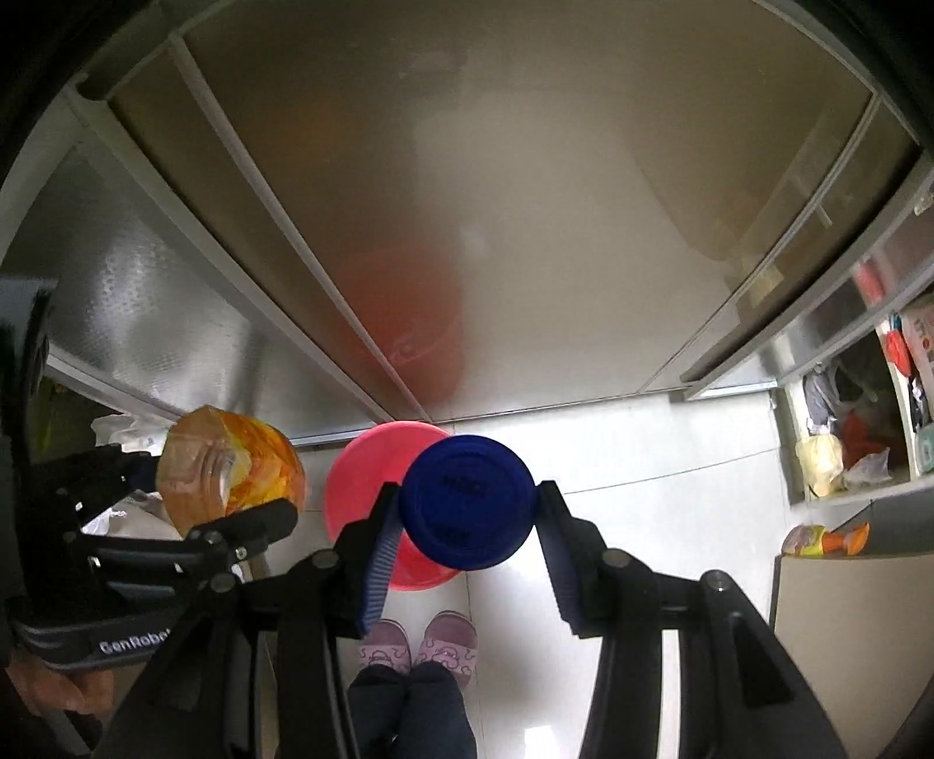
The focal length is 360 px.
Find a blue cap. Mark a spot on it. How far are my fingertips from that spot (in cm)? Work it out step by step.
Where the fingertips would meet: at (472, 495), depth ≈ 12.9 cm
Blue cap: at (468, 491), depth ≈ 9.9 cm
Forward = object depth - fingertip depth = 9.9 - 12.9 = -3.0 cm
Right of the fingertips ≈ -0.1 cm
Down from the fingertips ≈ -1.0 cm
Total distance = √(forward² + right² + down²) = √((-3.0)² + (-0.1)² + (-1.0)²) = 3.2 cm
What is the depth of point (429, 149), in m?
0.140
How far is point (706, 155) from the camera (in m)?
0.133
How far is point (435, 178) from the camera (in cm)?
16.0
